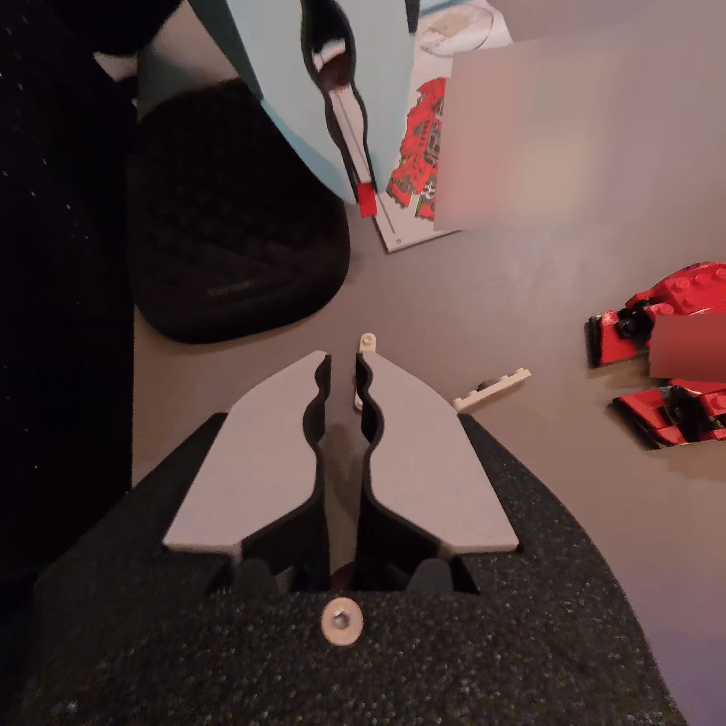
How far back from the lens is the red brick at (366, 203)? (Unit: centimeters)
17.1 centimetres
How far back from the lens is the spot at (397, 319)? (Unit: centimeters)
18.5 centimetres
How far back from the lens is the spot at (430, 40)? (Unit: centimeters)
25.4 centimetres
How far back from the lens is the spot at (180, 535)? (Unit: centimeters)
6.2 centimetres
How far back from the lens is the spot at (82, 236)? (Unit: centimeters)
18.5 centimetres
